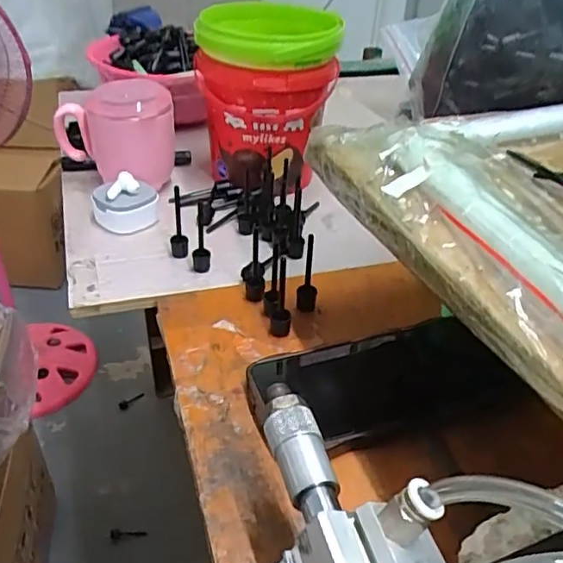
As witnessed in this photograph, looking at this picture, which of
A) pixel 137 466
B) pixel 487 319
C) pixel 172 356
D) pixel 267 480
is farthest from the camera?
pixel 137 466

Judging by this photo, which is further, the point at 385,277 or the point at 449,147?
the point at 385,277

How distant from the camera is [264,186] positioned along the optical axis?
0.550 metres

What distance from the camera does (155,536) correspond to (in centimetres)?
103.4

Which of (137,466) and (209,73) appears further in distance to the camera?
(137,466)

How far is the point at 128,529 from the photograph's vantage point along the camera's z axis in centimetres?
103.6

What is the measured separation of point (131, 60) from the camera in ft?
2.286

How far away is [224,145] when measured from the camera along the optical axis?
55.6 cm

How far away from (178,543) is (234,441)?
806 millimetres

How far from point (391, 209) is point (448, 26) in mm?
227

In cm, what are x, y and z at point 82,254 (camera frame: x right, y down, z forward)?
(-16.8, -2.2, 49.0)

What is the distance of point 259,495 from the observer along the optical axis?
1.017 ft

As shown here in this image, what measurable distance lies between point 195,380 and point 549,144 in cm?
26.9

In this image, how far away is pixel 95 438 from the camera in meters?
1.190

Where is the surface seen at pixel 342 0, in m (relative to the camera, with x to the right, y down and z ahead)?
(0.156, -0.717, 1.510)

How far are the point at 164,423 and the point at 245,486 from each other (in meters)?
0.944

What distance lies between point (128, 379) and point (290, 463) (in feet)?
3.780

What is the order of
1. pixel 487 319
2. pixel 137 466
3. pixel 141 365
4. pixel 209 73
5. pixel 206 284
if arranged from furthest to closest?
pixel 141 365 > pixel 137 466 > pixel 209 73 > pixel 206 284 > pixel 487 319

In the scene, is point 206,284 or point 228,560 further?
point 206,284

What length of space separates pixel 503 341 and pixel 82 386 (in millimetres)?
1229

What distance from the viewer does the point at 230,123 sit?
1.750 feet

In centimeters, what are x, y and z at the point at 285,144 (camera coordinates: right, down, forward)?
(0.4, -12.8, 54.9)

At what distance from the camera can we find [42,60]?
1.568m
